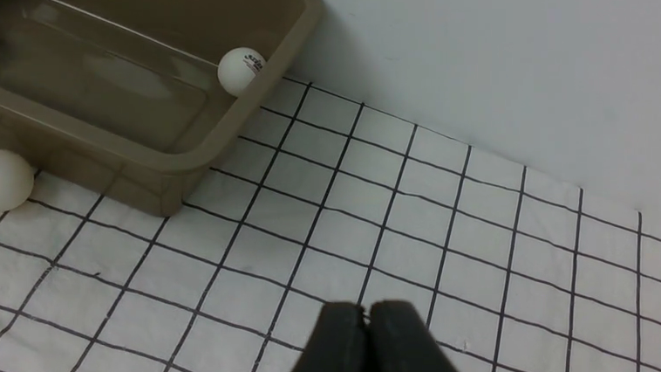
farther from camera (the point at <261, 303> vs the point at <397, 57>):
the point at <397, 57>
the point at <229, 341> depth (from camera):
0.50 m
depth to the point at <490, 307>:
0.55 m
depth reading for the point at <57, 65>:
0.63 m
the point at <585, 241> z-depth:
0.61 m
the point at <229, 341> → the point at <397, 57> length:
0.26 m
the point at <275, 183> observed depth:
0.59 m
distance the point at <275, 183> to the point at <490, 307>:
0.18 m
